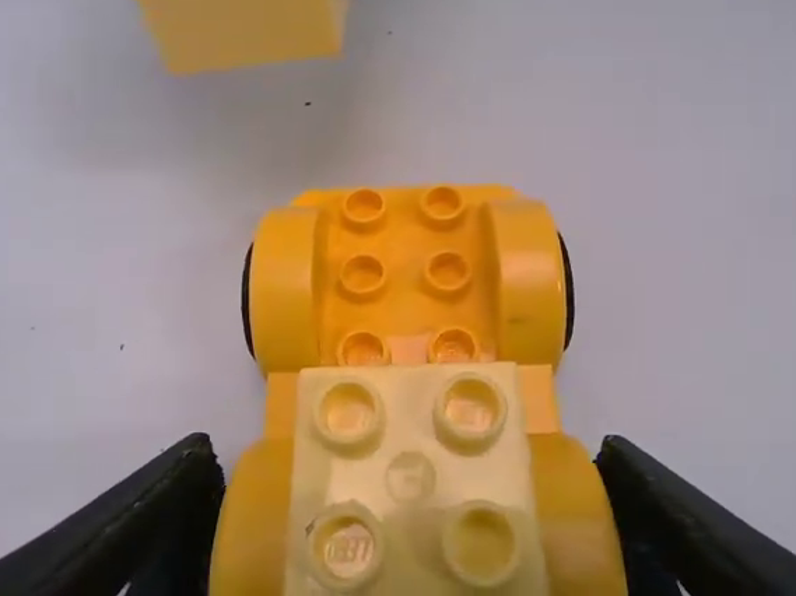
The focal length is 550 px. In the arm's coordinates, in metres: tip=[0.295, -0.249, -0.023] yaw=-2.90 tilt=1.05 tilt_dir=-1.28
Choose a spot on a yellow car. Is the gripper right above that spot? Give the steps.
Yellow car: at (404, 262)
Going straight down, the gripper lands at: (403, 465)
Gap right in the picture ≈ 0.001 m
Gap up in the picture ≈ 0.035 m
Picture right, in the arm's axes = (cos(yaw), sin(yaw)) = (cos(-2.90), sin(-2.90)) = (-0.971, -0.239)
Picture up, in the arm's axes = (-sin(yaw), cos(yaw)) = (0.239, -0.971)
Move = gap right * picture right + gap up * picture up = 0.001 * (-0.971, -0.239) + 0.035 * (0.239, -0.971) = (0.007, -0.034) m
Target = tip + move = (0.295, -0.249) + (0.007, -0.034) = (0.302, -0.283) m
Length of the move = sqrt(0.007^2 + (-0.034)^2) = 0.035 m
Lined up (within 0.02 m)? 0.035 >= 0.02, so no
